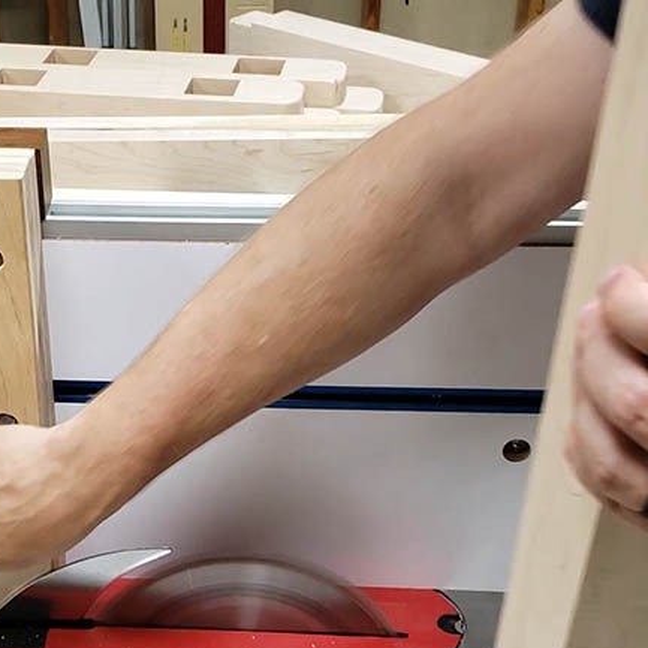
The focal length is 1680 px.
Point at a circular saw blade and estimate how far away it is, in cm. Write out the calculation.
Pixel: (240, 599)
Edge pixels: (102, 593), (380, 611)
Size in the image = √((380 − 102)² + (611 − 593)²) = 279 px
Physical size ≈ 21.1 cm
Distance from the camera = focal length × physical size ÷ size in the image = 1680 × 21.1 ÷ 279 = 127.1 cm
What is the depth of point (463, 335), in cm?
121.5
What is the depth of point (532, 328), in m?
1.208
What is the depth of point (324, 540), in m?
1.319
